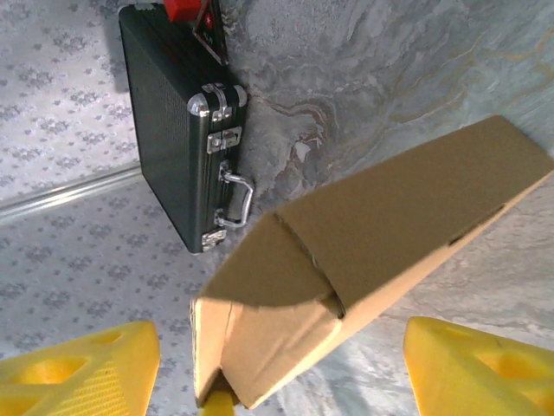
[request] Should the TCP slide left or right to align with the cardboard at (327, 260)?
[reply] The answer is right.
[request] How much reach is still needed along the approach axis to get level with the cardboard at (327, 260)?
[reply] It's 1 cm.
